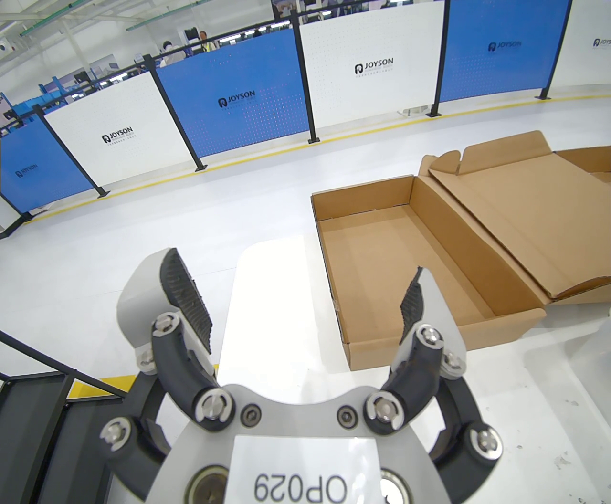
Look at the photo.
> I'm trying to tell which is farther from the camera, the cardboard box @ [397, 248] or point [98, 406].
point [98, 406]
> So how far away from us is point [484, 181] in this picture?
roughly 420 mm
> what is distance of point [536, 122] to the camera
roughly 2063 mm
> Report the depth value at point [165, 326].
roughly 84 mm
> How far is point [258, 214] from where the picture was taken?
roughly 1836 mm
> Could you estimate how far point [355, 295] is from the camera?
roughly 344 mm
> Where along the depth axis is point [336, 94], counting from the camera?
roughly 2438 mm
